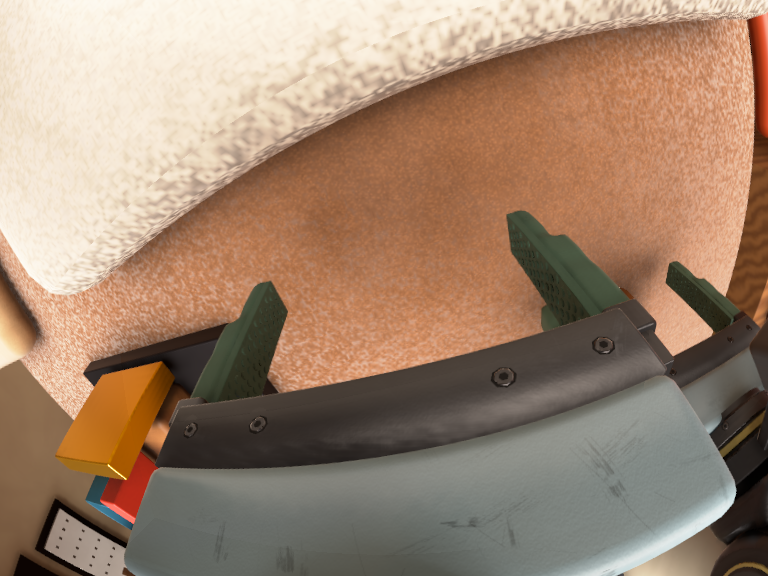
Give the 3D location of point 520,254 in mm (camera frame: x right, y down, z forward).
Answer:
(56, -14, 131)

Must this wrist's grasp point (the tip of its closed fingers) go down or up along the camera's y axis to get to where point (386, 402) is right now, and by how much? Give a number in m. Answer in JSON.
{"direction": "down", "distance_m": 0.032}

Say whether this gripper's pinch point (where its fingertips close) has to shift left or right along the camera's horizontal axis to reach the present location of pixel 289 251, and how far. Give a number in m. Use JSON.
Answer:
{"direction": "left", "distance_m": 0.064}

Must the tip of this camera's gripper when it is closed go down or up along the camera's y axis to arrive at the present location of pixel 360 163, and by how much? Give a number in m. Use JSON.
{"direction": "up", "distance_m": 0.060}

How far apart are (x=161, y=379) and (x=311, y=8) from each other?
26.1cm

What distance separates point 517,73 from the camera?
0.154 m

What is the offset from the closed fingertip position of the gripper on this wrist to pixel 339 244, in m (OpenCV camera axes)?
(-0.031, -0.017, 0.059)

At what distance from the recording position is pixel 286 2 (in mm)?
76

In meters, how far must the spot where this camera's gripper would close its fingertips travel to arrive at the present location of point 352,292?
0.084

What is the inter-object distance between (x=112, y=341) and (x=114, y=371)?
0.097 ft

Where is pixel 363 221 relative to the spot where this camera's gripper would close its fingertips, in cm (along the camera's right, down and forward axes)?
(-1.5, -3.0, 5.1)

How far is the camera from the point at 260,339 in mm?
130

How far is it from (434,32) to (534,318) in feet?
0.713

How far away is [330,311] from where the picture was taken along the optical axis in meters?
0.240

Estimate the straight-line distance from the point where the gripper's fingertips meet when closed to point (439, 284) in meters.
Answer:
0.085

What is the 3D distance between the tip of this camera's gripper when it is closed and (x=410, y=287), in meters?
0.080

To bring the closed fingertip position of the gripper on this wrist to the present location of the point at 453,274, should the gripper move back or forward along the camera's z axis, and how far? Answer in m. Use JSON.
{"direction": "forward", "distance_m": 0.073}

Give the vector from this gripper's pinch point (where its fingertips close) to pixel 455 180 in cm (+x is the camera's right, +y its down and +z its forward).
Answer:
(3.9, -5.3, 3.8)

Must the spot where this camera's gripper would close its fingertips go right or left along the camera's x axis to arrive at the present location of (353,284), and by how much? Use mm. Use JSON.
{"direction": "left", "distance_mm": 23}

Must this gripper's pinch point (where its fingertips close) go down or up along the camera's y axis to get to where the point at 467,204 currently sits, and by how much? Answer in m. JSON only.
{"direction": "up", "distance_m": 0.041}
